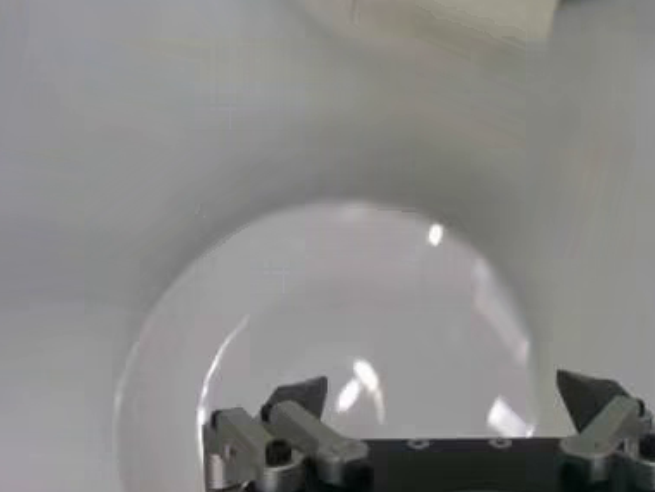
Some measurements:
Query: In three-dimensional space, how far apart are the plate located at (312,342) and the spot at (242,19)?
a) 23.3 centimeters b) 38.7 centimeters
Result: a
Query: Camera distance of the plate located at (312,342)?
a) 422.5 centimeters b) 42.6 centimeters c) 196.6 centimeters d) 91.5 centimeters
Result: b
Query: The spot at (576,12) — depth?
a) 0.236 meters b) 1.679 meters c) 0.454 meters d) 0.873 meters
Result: c
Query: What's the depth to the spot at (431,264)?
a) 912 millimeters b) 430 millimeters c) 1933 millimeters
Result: b
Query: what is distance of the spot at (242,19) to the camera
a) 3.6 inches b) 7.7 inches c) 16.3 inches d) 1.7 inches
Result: c
